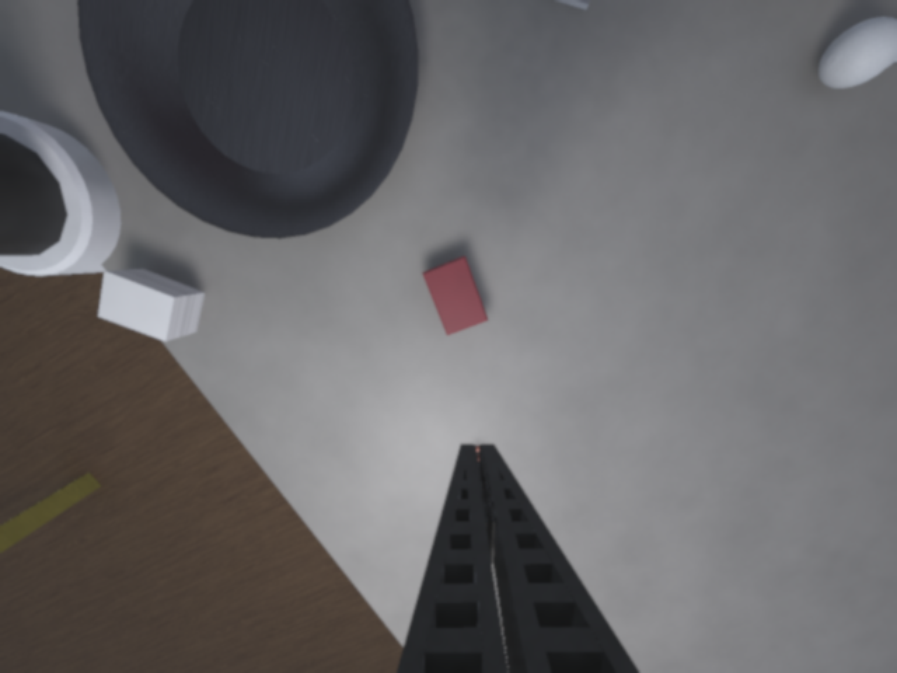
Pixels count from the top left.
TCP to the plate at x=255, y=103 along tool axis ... 0.12 m
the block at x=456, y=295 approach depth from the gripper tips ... 0.11 m
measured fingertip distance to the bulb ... 0.27 m
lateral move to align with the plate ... 0.12 m left
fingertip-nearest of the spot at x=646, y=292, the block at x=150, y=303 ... The spot at x=646, y=292
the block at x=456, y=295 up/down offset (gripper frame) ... 0.04 m up
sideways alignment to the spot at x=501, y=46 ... 0.02 m right
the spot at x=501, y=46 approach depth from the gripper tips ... 0.12 m
